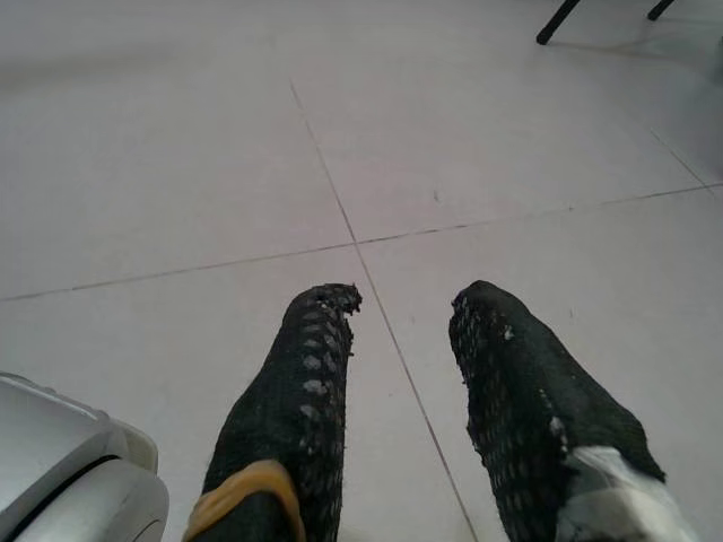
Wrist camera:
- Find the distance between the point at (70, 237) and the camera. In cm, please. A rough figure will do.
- That's 47cm.
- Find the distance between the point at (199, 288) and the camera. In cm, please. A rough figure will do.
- That's 46cm.
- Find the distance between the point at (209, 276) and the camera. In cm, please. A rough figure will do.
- That's 47cm.
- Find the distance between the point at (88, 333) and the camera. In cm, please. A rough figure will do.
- That's 41cm.
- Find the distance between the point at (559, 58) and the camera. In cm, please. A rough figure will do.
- That's 90cm.
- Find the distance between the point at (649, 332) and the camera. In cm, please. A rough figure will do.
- That's 52cm.
